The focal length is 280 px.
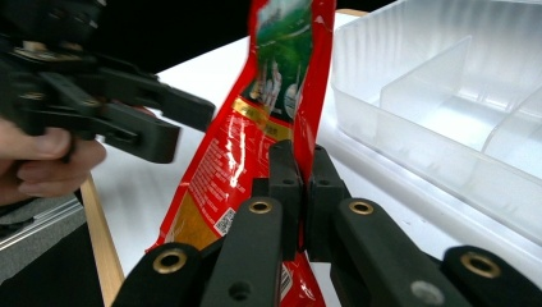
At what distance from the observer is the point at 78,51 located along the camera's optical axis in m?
0.200

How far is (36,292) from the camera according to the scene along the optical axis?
0.268 m

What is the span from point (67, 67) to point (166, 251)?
17.7cm

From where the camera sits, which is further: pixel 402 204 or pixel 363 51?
pixel 363 51

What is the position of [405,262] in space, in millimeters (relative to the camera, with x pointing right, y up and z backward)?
(26, -21, -53)

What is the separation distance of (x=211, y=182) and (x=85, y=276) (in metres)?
0.201

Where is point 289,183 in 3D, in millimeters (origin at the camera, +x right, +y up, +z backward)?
(6, -9, -84)

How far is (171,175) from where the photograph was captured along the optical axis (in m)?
0.274

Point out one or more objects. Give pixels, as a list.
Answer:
- red film [256, 142]

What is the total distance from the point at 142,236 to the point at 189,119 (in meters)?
0.104

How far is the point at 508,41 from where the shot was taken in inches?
9.45

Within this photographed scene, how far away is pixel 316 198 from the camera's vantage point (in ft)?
0.265

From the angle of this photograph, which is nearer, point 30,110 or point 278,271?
point 278,271

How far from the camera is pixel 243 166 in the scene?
0.153m

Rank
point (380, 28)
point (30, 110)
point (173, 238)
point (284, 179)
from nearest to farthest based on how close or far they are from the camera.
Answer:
point (284, 179) → point (30, 110) → point (173, 238) → point (380, 28)

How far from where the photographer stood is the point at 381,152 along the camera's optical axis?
0.804ft

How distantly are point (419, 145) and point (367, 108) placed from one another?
49 mm

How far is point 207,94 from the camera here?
1.263 feet
